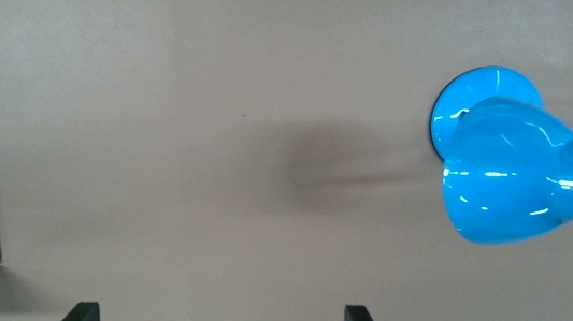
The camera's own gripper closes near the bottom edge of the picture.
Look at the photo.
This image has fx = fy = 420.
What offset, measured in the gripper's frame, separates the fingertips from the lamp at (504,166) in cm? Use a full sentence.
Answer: Measured from the fingertips in the gripper frame, the lamp at (504,166) lies 19 cm to the right, 4 cm up and 14 cm forward.
